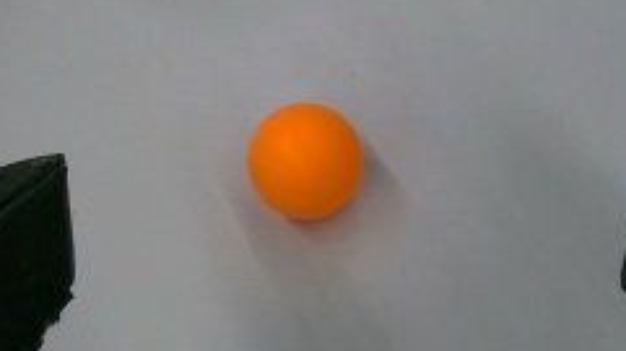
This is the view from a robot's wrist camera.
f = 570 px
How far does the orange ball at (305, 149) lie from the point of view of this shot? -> about 0.181 m
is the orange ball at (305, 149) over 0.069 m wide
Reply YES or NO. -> NO
